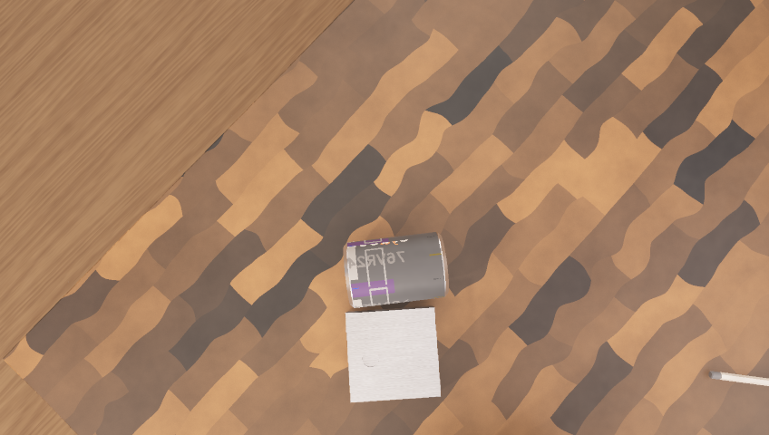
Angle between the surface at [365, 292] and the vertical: 56 degrees
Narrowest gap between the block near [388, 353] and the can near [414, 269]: 0.6 centimetres
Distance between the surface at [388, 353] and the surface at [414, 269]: 10.7 centimetres
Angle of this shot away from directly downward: 6 degrees
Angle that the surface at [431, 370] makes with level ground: 0 degrees
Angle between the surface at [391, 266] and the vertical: 85 degrees
